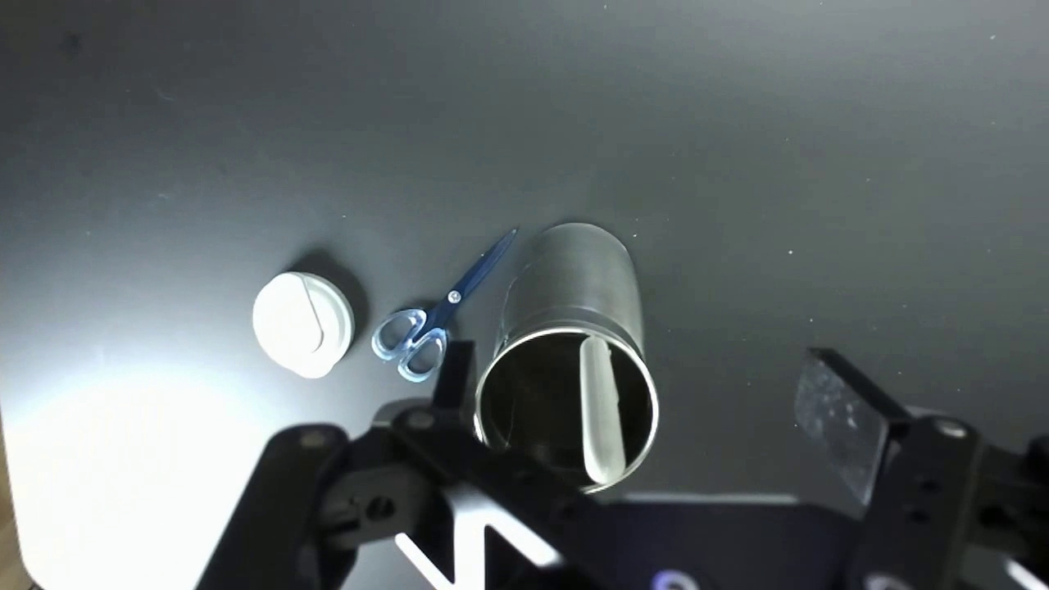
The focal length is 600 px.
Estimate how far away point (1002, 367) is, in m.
0.48
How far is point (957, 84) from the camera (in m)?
0.43
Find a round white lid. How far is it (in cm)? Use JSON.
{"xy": [300, 314], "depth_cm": 51.0}
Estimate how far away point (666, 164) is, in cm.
46.1
